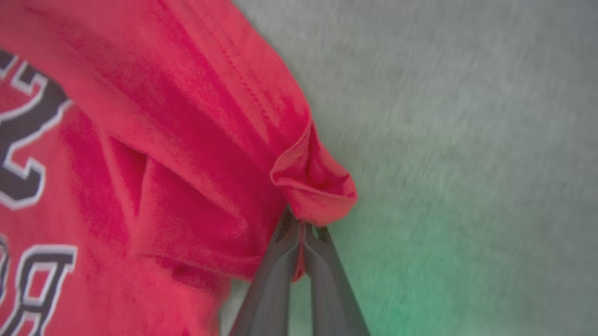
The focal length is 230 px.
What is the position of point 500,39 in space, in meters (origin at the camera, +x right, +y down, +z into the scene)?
(0.084, -0.053, 0.092)

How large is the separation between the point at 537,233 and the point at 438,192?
4.5 centimetres

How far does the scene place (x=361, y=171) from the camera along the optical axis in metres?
0.092

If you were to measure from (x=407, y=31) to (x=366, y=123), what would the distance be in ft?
0.137

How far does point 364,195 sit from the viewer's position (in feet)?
0.304

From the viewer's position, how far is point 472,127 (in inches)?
3.57

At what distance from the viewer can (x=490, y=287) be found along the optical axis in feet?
0.299

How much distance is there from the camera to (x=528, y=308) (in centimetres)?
9.1

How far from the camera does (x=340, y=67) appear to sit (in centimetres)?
9.3

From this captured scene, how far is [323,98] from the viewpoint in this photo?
3.68 inches

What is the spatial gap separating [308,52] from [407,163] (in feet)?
0.198

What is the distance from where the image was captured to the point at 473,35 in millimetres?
92

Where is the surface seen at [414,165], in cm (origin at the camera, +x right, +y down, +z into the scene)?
(4.6, -0.1, 9.1)

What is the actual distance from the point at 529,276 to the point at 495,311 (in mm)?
20

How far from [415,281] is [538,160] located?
7.0 centimetres

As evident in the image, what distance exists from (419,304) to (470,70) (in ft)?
0.320

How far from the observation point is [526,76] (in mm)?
91

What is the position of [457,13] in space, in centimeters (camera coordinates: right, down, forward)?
(6.6, -6.4, 9.2)
